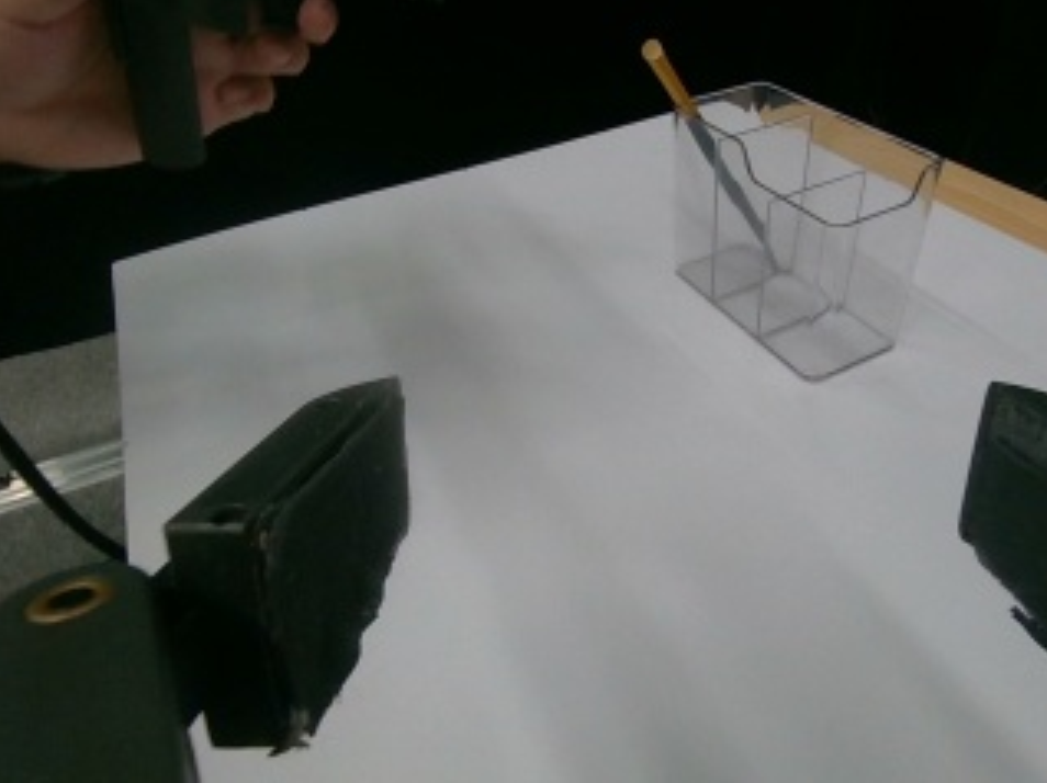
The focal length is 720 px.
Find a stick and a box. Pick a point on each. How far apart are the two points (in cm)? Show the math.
Stick: at (689, 106), depth ≈ 36.7 cm
Box: at (798, 225), depth ≈ 31.1 cm
Gap in the image plane ≈ 8.5 cm
Depth gap = 36.7 - 31.1 = 5.6 cm
Straight-line distance = √(gap in the image plane² + depth gap²) = √(8.5² + 5.6²) = 10.2 cm
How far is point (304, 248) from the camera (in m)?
0.487
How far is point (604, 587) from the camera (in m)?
0.270
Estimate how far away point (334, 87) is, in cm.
114.3
